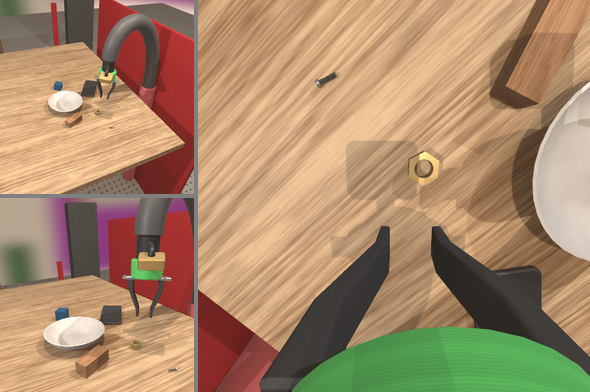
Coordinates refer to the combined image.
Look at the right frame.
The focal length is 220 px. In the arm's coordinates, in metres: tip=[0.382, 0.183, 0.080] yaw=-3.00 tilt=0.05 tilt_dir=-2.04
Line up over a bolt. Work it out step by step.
Bolt: pixel (324, 79)
Going straight down, the gripper lands at: (403, 209)
Gap right in the image ~ -0.067 m
Gap up in the image ~ 0.114 m
Image right, in the arm's axes = (cos(yaw), sin(yaw)) = (cos(-3.00), sin(-3.00)) = (-0.990, -0.141)
Image up, in the arm's axes = (-sin(yaw), cos(yaw)) = (0.141, -0.990)
Move = gap right * image right + gap up * image up = -0.067 * (-0.990, -0.141) + 0.114 * (0.141, -0.990) = (0.082, -0.103) m
New position = tip + move = (0.382, 0.183) + (0.082, -0.103) = (0.464, 0.080) m
Length of the move = sqrt(0.082**2 + (-0.103)**2) = 0.132 m
Lined up to begin with (within 0.02 m)? 0.132 >= 0.02, so no
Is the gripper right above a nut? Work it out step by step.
Nut: pixel (430, 174)
Going straight down, the gripper lands at: (403, 209)
Gap right in the image ~ 0.022 m
Gap up in the image ~ 0.035 m
Image right, in the arm's axes = (cos(yaw), sin(yaw)) = (cos(-3.00), sin(-3.00)) = (-0.990, -0.141)
Image up, in the arm's axes = (-sin(yaw), cos(yaw)) = (0.141, -0.990)
Move = gap right * image right + gap up * image up = 0.022 * (-0.990, -0.141) + 0.035 * (0.141, -0.990) = (-0.017, -0.038) m
New position = tip + move = (0.382, 0.183) + (-0.017, -0.038) = (0.365, 0.145) m
Length of the move = sqrt((-0.017)**2 + (-0.038)**2) = 0.042 m
Lined up (within 0.02 m)? 0.042 >= 0.02, so no
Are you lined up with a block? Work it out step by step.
Block: pixel (539, 51)
Going straight down, the gripper lands at: (403, 209)
Gap right in the image ~ 0.094 m
Gap up in the image ~ 0.127 m
Image right, in the arm's axes = (cos(yaw), sin(yaw)) = (cos(-3.00), sin(-3.00)) = (-0.990, -0.141)
Image up, in the arm's axes = (-sin(yaw), cos(yaw)) = (0.141, -0.990)
Move = gap right * image right + gap up * image up = 0.094 * (-0.990, -0.141) + 0.127 * (0.141, -0.990) = (-0.075, -0.139) m
New position = tip + move = (0.382, 0.183) + (-0.075, -0.139) = (0.307, 0.044) m
Length of the move = sqrt((-0.075)**2 + (-0.139)**2) = 0.158 m
Lined up (within 0.02 m)? 0.158 >= 0.02, so no
